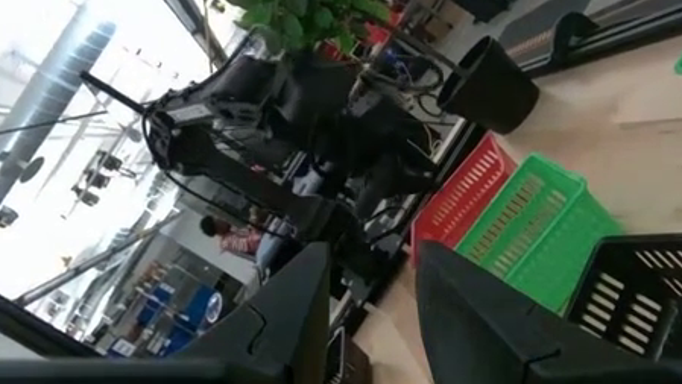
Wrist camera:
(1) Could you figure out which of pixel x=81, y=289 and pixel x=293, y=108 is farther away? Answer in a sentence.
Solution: Pixel x=81, y=289 is further away.
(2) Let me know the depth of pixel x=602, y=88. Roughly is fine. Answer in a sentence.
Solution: It's 51 centimeters away.
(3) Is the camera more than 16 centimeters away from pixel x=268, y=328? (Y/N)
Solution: N
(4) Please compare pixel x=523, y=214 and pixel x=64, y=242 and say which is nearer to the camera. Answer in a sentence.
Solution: Pixel x=523, y=214 is closer to the camera.
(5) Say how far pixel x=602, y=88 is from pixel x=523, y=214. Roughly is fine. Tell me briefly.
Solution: Best guess: 18 centimeters.
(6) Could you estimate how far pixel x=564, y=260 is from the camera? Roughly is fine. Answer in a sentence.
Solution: The depth is 35 centimeters.
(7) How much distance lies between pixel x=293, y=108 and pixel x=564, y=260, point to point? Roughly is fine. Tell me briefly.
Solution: Estimated: 29 centimeters.
